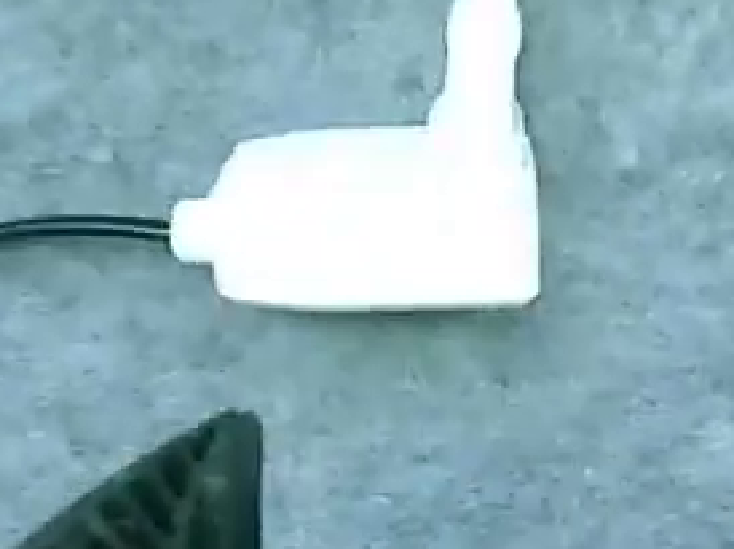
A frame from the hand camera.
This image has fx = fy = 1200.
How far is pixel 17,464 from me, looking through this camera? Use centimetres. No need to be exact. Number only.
23
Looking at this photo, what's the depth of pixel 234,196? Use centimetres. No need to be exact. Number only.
19
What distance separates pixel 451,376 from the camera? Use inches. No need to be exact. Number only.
9
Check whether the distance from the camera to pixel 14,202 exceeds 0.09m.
Yes
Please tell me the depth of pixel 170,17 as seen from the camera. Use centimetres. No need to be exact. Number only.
19
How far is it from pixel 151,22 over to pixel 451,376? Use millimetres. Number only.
81
